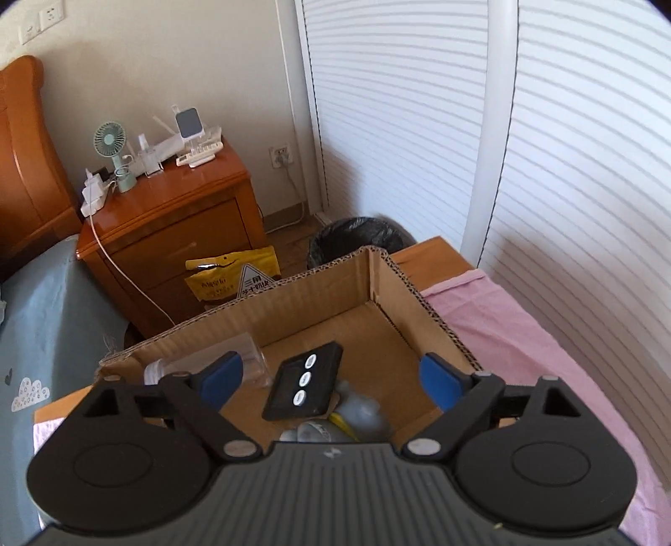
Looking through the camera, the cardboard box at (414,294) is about 21 cm away.
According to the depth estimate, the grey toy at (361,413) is 17 cm from the camera.
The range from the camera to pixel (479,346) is 25 cm.
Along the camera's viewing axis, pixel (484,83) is 38 cm out.
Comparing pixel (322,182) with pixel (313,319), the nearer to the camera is pixel (313,319).
